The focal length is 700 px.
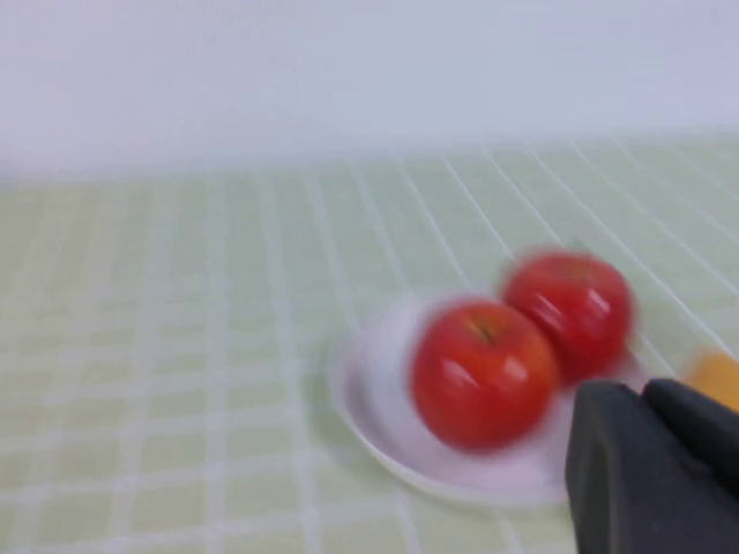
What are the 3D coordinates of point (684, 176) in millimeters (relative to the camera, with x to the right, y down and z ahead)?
(333, -116, 736)

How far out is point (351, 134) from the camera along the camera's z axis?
0.78 meters

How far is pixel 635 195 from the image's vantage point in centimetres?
70.1

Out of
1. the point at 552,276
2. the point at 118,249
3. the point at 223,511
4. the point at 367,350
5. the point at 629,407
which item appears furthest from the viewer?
the point at 118,249

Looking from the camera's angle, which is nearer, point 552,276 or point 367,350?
point 552,276

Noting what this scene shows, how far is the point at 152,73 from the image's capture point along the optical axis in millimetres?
721

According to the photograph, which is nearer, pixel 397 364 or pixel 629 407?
pixel 629 407

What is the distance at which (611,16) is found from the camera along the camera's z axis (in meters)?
0.74

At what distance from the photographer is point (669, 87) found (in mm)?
788

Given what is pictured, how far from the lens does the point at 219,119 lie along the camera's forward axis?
2.484 ft

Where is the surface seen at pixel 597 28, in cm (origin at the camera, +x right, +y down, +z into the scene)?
(24.4, -27.2, 74.1)

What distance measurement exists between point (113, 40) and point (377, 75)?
0.27 metres

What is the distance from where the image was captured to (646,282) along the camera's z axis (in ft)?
1.83

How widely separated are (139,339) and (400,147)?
0.39 m

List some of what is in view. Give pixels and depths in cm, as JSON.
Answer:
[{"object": "apples", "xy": [483, 372], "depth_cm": 34.7}, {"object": "white plate", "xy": [370, 398], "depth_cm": 43.6}]

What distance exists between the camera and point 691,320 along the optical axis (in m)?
0.51

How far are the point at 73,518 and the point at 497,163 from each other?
23.15 inches

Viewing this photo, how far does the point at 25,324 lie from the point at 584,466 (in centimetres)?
53.2
